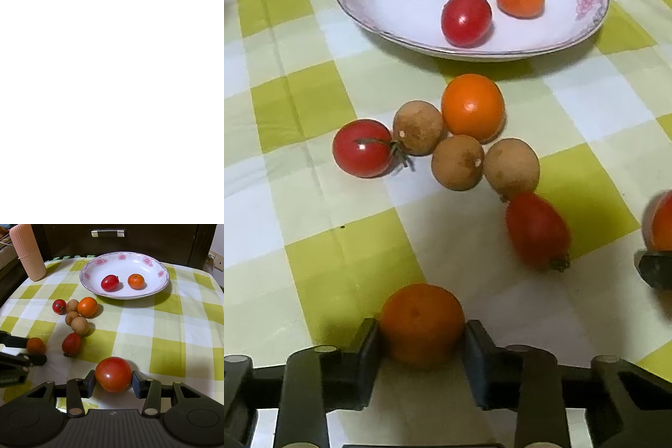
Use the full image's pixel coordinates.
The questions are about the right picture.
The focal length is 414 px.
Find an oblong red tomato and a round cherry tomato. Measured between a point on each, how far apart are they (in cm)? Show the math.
Oblong red tomato: pixel (537, 229), depth ≈ 16.6 cm
Round cherry tomato: pixel (364, 148), depth ≈ 18.3 cm
Gap in the image plane ≈ 8.2 cm
Depth gap = 18.3 − 16.6 = 1.7 cm
Straight-line distance = √(gap in the image plane² + depth gap²) = √(8.2² + 1.7²) = 8.4 cm
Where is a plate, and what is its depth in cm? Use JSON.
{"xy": [370, 7], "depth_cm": 23.3}
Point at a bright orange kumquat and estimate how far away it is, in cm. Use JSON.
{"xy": [472, 107], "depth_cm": 18.9}
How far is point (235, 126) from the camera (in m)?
0.212
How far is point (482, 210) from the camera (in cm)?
19.2
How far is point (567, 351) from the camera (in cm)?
16.5
